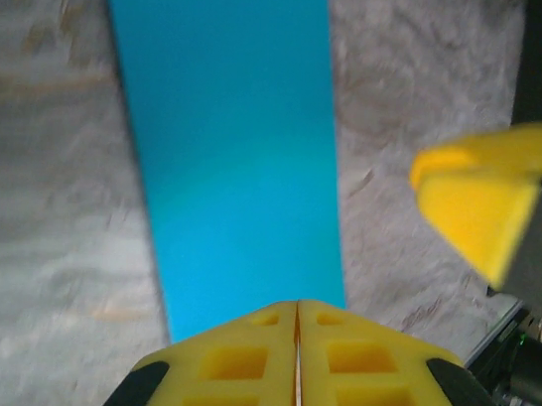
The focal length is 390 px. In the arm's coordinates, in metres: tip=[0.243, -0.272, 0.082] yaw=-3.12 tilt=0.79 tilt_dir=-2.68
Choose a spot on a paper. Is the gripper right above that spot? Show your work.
Paper: pixel (224, 113)
Spot straight below the gripper: (168, 250)
Error right in the image ≈ 0.025 m
Error up in the image ≈ 0.050 m
Image right, in the arm's axes = (cos(yaw), sin(yaw)) = (cos(-3.12), sin(-3.12)) = (-1.000, -0.022)
Image up, in the arm's axes = (-sin(yaw), cos(yaw)) = (0.022, -1.000)
Move = error right × image right + error up × image up = 0.025 × (-1.000, -0.022) + 0.050 × (0.022, -1.000) = (-0.024, -0.051) m
Goal = tip + move = (0.243, -0.272) + (-0.024, -0.051) = (0.219, -0.323) m
Distance to move = √((-0.024)² + (-0.051)²) = 0.056 m
Lined up (within 0.02 m)? 0.056 ≥ 0.02, so no
